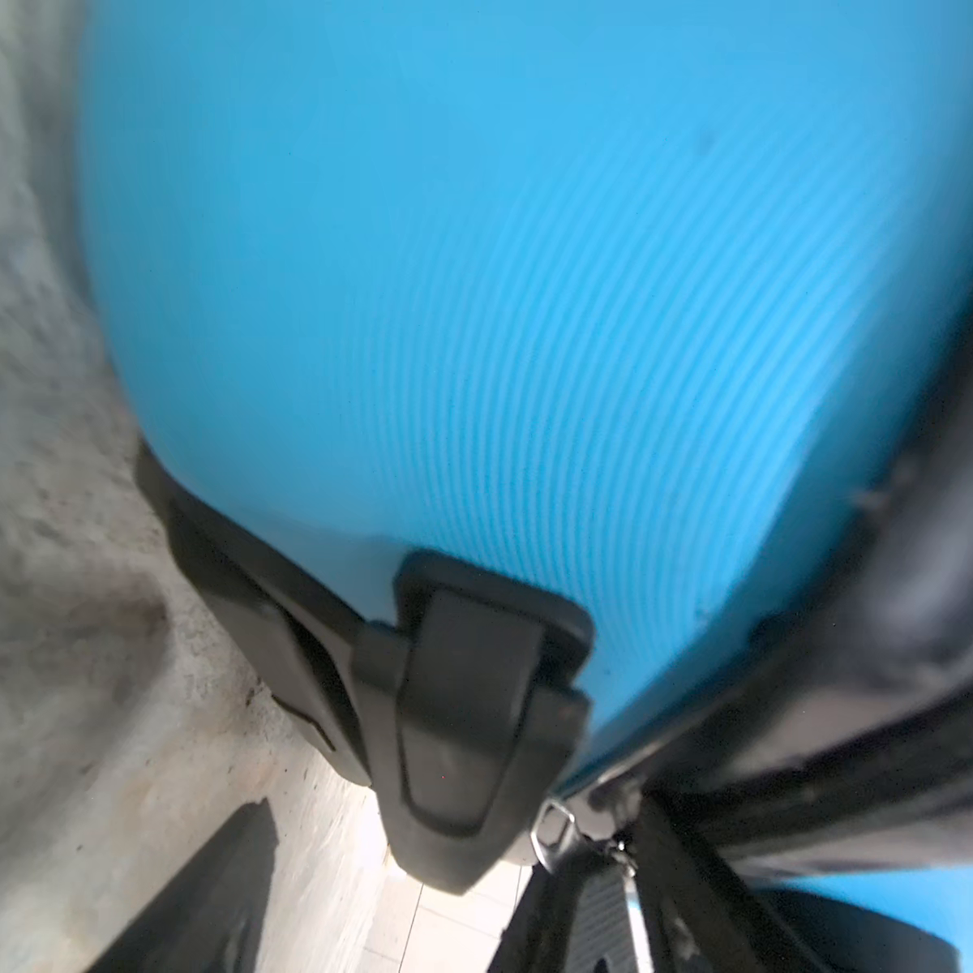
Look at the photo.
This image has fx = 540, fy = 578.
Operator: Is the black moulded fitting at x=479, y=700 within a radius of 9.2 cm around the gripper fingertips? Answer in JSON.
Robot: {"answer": true}
